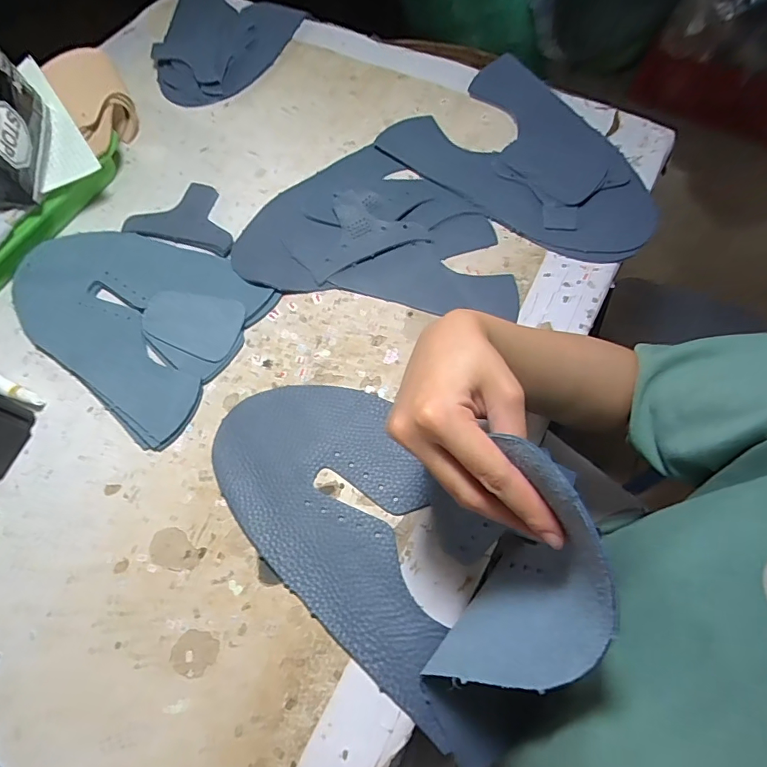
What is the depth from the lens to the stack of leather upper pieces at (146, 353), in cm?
45.9
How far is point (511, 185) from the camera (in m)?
0.499
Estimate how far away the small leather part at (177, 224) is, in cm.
50.7
